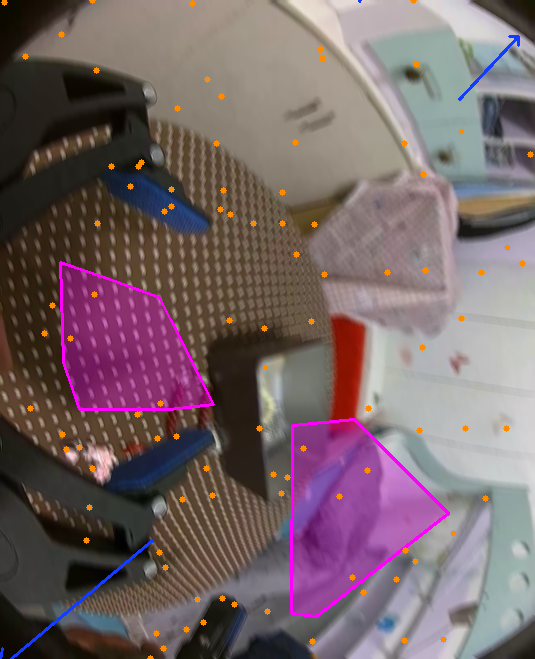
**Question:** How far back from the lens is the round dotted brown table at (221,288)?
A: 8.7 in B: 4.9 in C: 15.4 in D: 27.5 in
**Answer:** A

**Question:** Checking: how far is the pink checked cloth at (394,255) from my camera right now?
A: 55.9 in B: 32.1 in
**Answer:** B

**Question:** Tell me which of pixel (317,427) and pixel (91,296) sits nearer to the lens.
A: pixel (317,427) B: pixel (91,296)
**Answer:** B

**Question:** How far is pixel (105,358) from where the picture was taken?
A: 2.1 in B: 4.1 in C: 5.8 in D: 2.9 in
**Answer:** C

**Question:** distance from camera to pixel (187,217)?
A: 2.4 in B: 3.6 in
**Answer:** B

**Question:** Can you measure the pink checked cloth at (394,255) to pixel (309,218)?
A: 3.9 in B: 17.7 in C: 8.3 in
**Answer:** B

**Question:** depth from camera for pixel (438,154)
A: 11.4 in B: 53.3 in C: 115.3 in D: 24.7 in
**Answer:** D

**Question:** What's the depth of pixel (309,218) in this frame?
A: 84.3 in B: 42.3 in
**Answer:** B

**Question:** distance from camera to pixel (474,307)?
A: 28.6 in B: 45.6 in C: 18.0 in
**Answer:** B

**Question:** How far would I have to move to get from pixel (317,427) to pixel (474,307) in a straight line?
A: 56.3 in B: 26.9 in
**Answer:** A

